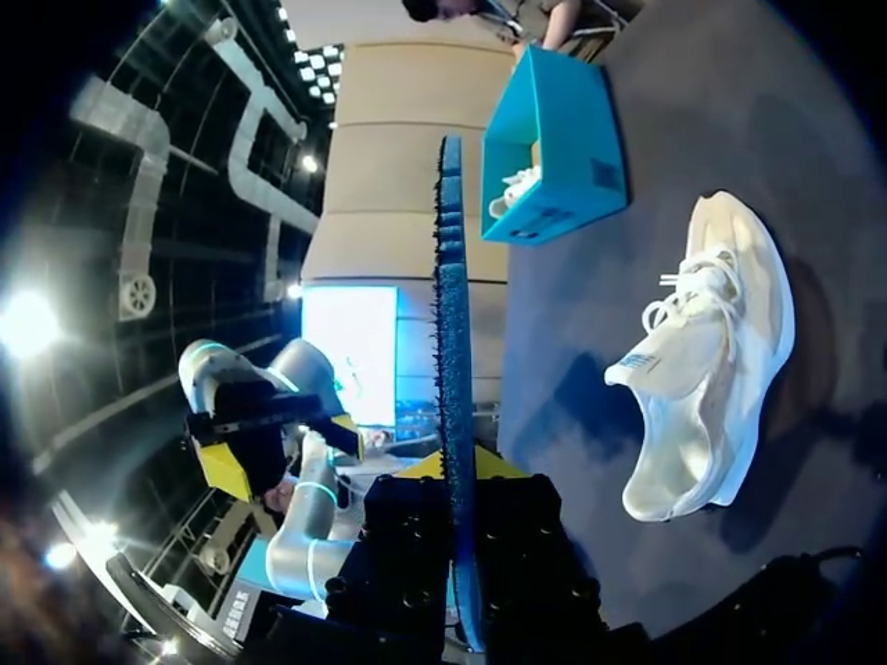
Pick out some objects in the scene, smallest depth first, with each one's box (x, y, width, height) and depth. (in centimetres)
teal shoe box: [481, 47, 147, 198], 30.2 cm
white sneaker: [489, 166, 52, 53], 50.5 cm
bright display screen: [302, 285, 96, 142], 179.5 cm

